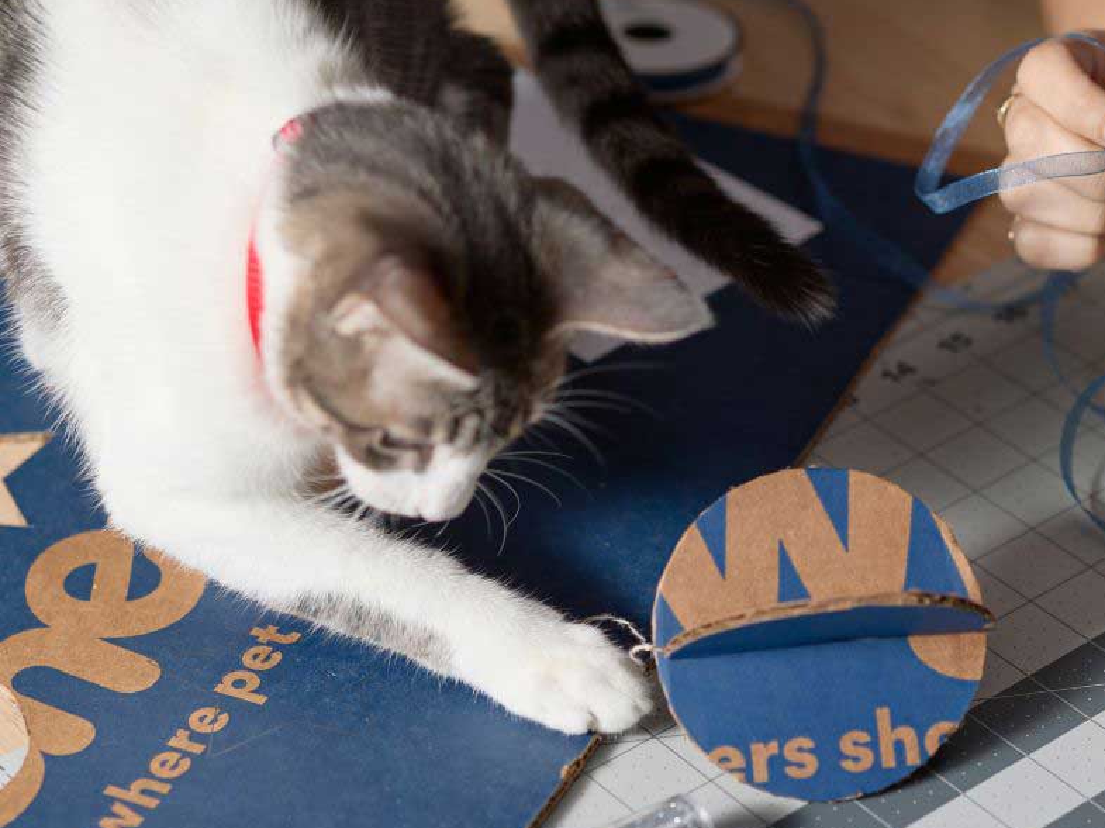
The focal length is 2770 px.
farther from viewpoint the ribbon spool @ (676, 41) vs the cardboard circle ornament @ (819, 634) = the ribbon spool
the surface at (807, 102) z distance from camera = 106.2 centimeters
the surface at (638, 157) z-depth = 95.2 centimeters
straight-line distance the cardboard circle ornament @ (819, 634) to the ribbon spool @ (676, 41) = 35.1 centimeters
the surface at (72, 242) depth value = 86.4 centimeters
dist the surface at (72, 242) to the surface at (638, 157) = 19.6 centimeters
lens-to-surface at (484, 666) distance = 80.7 centimeters
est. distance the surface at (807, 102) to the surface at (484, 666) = 32.8 centimeters
